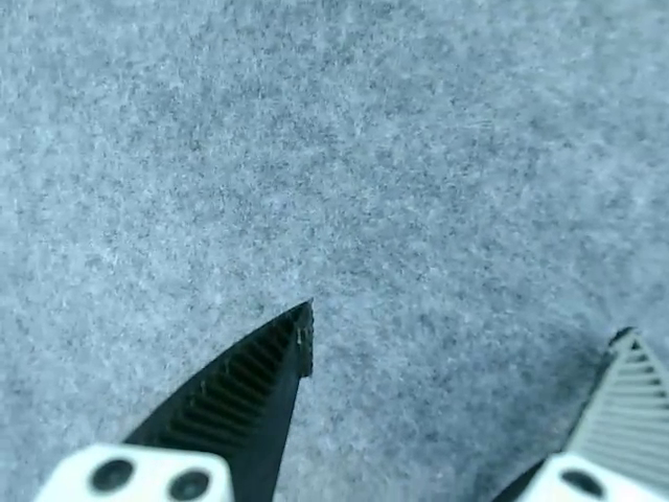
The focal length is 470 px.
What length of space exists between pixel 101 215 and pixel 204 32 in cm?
7.1

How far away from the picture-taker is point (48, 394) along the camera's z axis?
0.176 m

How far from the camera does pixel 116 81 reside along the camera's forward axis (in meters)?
0.162

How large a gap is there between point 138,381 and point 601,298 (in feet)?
0.475

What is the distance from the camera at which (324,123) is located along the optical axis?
0.456 feet

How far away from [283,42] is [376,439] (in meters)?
0.120

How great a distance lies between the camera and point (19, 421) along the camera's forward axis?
7.14 inches

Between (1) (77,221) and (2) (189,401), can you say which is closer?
(2) (189,401)

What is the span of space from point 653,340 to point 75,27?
0.203m

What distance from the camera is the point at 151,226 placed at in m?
0.159

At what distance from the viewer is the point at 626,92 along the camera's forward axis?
11.4 cm

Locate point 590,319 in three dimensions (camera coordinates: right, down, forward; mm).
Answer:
(64, 17, 119)

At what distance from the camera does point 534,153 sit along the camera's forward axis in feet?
0.398

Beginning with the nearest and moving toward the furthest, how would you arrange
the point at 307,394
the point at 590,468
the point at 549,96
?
1. the point at 590,468
2. the point at 549,96
3. the point at 307,394

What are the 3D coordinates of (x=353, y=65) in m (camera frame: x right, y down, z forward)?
(0.006, -0.053, 0.135)

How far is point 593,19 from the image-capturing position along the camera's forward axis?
116mm

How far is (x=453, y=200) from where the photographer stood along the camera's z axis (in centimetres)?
12.8

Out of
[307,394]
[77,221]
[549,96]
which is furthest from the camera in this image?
[77,221]

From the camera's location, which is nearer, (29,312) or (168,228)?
(168,228)

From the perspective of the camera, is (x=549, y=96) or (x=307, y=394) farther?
(x=307, y=394)

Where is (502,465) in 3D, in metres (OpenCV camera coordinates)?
(0.045, 0.057, 0.126)

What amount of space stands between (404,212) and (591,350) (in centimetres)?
5.9

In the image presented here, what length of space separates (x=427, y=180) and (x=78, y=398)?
145 millimetres
